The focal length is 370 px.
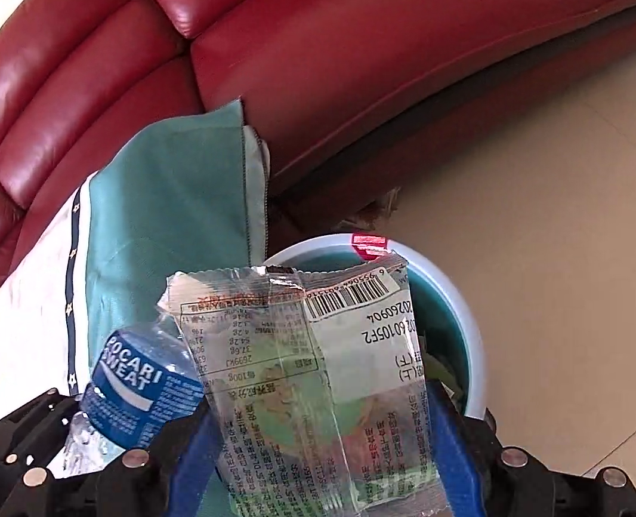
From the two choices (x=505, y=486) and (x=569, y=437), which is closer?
(x=505, y=486)

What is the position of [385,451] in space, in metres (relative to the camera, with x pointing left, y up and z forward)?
(-0.020, -0.055, 0.094)

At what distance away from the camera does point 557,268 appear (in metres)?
0.583

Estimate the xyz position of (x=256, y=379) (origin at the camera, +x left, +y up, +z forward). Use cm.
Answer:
(1.7, -3.3, 9.7)

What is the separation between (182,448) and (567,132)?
928 millimetres

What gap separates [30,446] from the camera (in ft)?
0.410

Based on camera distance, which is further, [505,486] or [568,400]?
[568,400]

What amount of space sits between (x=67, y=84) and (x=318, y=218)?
801 millimetres

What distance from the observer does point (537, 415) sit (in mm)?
497

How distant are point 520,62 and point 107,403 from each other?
70.9cm

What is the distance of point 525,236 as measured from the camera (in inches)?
24.99

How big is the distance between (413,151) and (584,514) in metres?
0.609

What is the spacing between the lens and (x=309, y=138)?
0.476 meters

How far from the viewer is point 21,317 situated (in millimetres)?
425

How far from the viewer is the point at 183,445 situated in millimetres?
73

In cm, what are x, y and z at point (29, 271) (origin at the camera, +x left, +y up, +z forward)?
(47.7, -0.7, 46.9)

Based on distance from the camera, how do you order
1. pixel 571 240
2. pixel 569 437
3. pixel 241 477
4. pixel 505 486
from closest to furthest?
pixel 505 486, pixel 241 477, pixel 569 437, pixel 571 240

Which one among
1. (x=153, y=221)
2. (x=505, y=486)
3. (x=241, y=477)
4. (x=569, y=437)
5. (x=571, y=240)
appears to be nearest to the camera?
(x=505, y=486)

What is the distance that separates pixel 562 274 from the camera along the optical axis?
575 millimetres

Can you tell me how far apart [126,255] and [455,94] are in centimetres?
52.1

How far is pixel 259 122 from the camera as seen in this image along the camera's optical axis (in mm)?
460

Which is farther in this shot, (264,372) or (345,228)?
(345,228)

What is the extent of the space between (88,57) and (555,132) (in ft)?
3.878
